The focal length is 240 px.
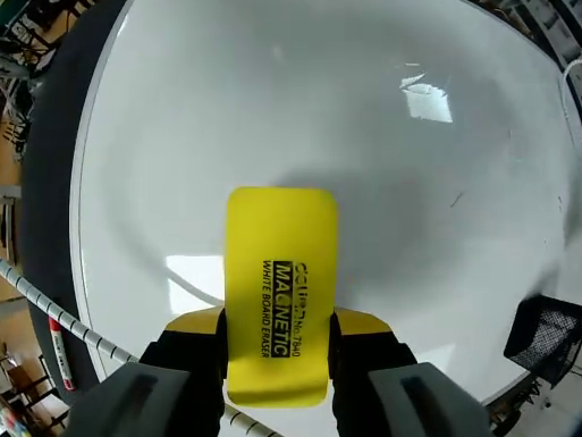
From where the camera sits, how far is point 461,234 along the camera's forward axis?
162 millimetres

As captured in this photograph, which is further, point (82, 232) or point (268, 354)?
point (82, 232)

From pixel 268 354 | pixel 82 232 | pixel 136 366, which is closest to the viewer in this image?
pixel 136 366

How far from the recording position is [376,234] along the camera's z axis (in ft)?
0.527

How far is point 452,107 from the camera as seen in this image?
6.47 inches

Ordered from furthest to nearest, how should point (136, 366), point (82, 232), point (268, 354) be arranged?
1. point (82, 232)
2. point (268, 354)
3. point (136, 366)

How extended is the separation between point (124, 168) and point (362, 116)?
0.637 ft

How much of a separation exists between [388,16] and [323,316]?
0.274m

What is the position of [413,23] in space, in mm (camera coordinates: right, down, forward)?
(137, -206, 166)

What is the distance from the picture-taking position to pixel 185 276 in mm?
158

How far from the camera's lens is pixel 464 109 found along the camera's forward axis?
0.165 meters

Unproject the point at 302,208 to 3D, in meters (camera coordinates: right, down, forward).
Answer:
(0.005, -0.004, 0.095)

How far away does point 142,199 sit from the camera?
15.8cm

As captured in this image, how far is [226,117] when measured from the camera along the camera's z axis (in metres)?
0.161

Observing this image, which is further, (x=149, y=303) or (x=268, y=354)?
(x=149, y=303)

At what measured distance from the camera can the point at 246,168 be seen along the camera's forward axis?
16.0 cm

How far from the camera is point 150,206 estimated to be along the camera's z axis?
6.23 inches

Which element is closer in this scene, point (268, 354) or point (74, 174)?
point (268, 354)

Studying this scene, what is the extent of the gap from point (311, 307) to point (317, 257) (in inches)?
0.80

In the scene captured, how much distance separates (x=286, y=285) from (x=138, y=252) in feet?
0.437

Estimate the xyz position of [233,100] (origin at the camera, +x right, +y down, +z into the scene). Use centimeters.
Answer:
(-4.3, -8.9, 16.1)

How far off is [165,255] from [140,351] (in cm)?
9.8

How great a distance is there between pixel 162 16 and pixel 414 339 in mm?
401
